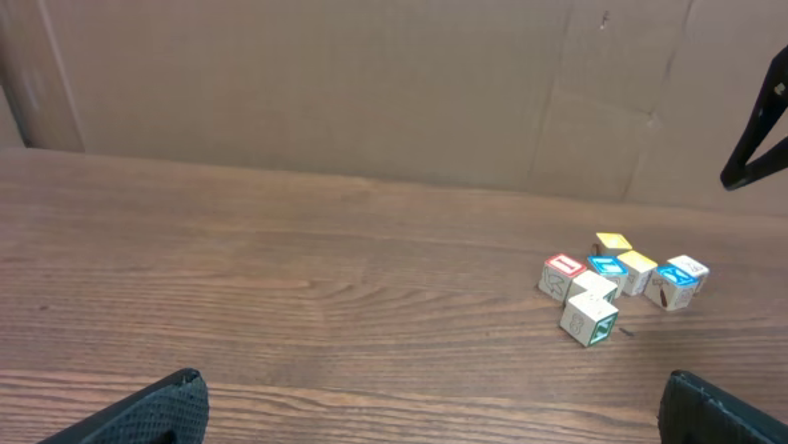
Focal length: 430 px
In the photo, the pale cube at column 670, row 291 is found to the right of the gripper.
The left/right gap between the gripper fingers and the pale whitish block at column 590, row 315 measures 0.13 m right.
The approach-axis offset between the TCP and the pale cube at column 670, row 291 is 0.28 m.
The approach depth from the fingertips to the pale whitish block at column 590, row 315 is about 0.22 m.
